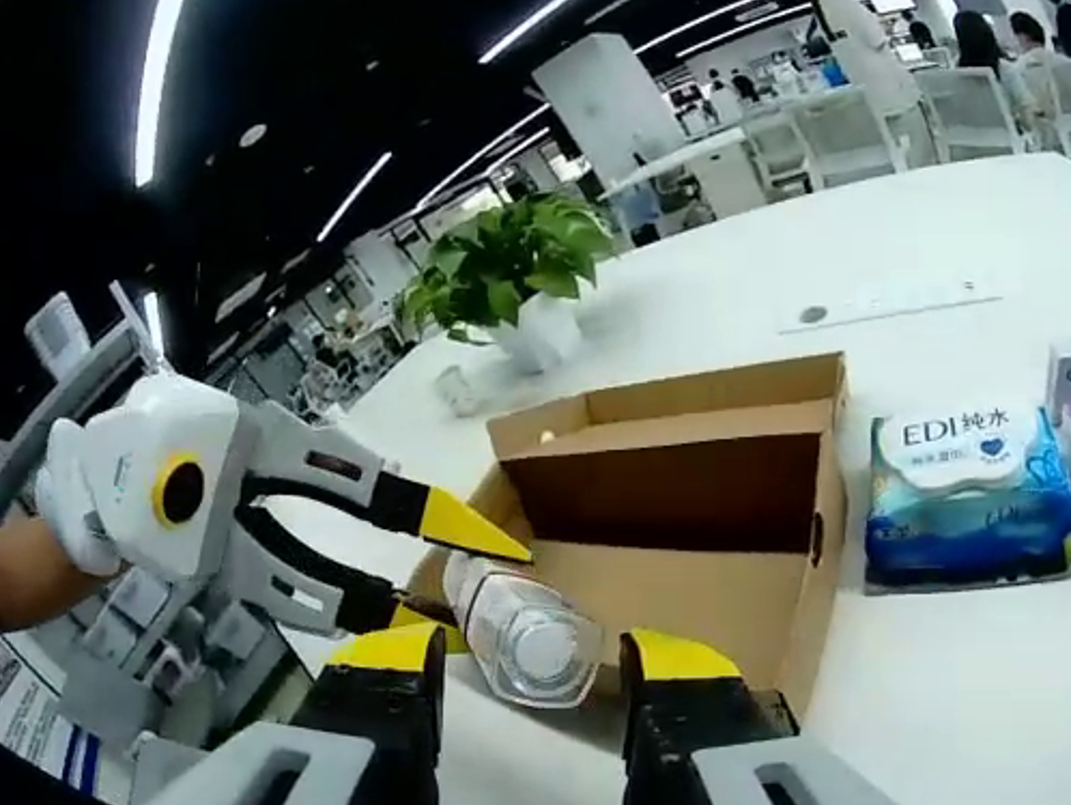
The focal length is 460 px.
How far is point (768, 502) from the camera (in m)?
0.273
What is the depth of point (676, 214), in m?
3.900
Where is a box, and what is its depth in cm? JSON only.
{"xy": [678, 502], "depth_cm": 32.2}
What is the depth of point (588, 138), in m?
4.711
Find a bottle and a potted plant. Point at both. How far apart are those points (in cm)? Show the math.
Bottle: pixel (536, 646), depth ≈ 10.3 cm
Potted plant: pixel (502, 274), depth ≈ 67.8 cm
Difference in the image plane ≈ 28.6 cm
Depth difference = 67.8 − 10.3 = 57.5 cm
Straight-line distance = √(difference in the image plane² + depth difference²) = √(28.6² + 57.5²) = 64.2 cm
